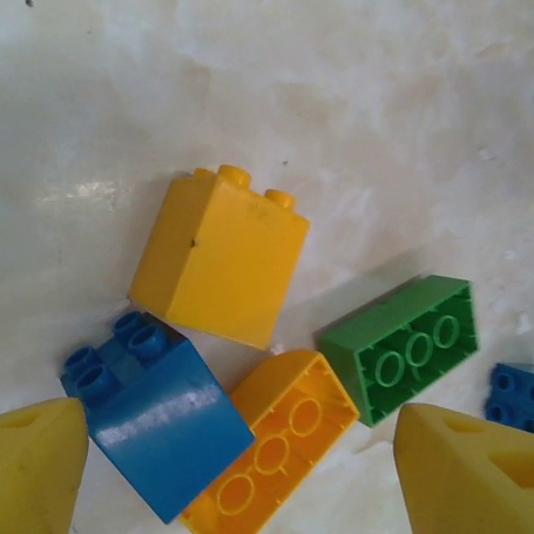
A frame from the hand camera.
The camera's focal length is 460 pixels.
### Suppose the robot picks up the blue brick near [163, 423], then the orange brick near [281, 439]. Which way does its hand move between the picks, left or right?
right

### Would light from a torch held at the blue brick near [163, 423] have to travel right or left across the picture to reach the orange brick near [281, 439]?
right

